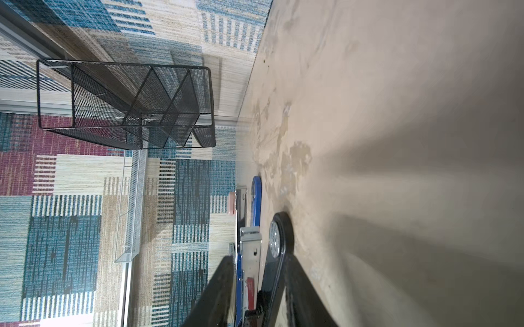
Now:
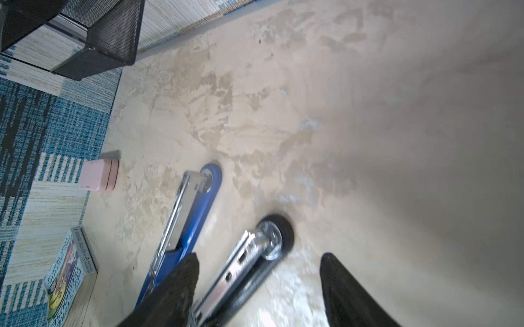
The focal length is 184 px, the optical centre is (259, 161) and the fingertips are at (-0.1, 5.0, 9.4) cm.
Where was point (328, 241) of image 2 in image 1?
[304, 227]
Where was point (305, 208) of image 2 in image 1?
[291, 195]
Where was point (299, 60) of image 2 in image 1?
[277, 57]
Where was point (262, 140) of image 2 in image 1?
[271, 143]
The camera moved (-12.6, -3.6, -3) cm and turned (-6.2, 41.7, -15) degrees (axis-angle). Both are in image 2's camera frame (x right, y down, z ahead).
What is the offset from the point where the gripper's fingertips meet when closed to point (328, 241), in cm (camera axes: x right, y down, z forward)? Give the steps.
Same point in image 1: (304, 227)
Lens distortion: small
Corrected for the turn = (304, 227) rotated by (6.2, -41.7, 15) degrees = (145, 203)
Disparity in x = 145 - 328 = -183 px
Pixels from centre = 145 - 259 = -114 px
Depth = (focal length * move right - pixels from centre * move ahead) / disparity = (184 * (-12.6) - (-114) * (-3)) / (-183) = (-2318.4 - 342) / (-183) = -2660.4 / (-183) = 14.5 cm
Right of the camera ≈ 5.5 cm
Down from the camera ≈ 5.9 cm
From the fingertips = (right, down, depth) - fingertips = (5.5, 5.9, 14.5) - (-0.1, 5.0, 9.4) = (5.6, 0.9, 5.1) cm
Between the fingers? no
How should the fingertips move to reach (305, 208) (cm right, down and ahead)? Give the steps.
Same point in image 1: (291, 195)
Lens distortion: small
Corrected for the turn = (291, 195) rotated by (6.2, -41.7, 15) degrees = (137, 166)
Disparity in x = 137 - 305 = -168 px
Pixels from centre = 137 - 259 = -122 px
Depth = (focal length * move right - pixels from centre * move ahead) / disparity = (184 * (-12.6) - (-122) * (-3)) / (-168) = (-2318.4 - 366) / (-168) = -2684.4 / (-168) = 16.0 cm
Right of the camera ≈ 4.0 cm
Down from the camera ≈ 3.8 cm
From the fingertips = (right, down, depth) - fingertips = (4.0, 3.8, 16.0) - (-0.1, 5.0, 9.4) = (4.1, -1.2, 6.6) cm
Between the fingers? no
